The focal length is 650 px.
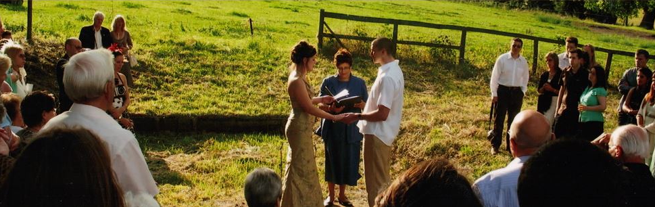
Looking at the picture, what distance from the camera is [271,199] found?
11.4 ft

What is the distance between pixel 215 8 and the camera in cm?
2372

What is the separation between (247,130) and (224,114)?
0.47 m

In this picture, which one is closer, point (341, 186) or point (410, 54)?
point (341, 186)

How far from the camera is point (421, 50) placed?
1667 cm

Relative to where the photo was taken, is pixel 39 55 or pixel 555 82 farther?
pixel 39 55

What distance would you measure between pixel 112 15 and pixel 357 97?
14.0m

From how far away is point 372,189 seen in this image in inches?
250

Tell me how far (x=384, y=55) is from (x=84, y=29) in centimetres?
647

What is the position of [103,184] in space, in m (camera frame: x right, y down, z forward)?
(-0.81, 0.29, 2.35)

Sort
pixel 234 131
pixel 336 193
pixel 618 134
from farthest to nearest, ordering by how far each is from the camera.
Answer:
pixel 234 131 > pixel 336 193 > pixel 618 134

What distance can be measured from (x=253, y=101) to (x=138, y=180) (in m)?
8.84

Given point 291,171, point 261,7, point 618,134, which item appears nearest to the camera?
point 618,134

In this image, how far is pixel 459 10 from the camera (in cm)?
3334

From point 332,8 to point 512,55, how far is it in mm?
17872

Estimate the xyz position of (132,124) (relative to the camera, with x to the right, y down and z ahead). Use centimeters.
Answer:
(-226, 24, 756)

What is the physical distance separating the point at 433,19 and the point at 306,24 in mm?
7575

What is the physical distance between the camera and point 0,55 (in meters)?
6.08

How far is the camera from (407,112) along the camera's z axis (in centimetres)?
1148

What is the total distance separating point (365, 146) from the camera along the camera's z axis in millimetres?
6328

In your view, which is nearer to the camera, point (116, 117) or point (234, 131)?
point (116, 117)

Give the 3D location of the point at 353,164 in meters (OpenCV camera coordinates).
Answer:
(0.29, 0.68, 7.25)

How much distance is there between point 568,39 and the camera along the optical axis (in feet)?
31.9
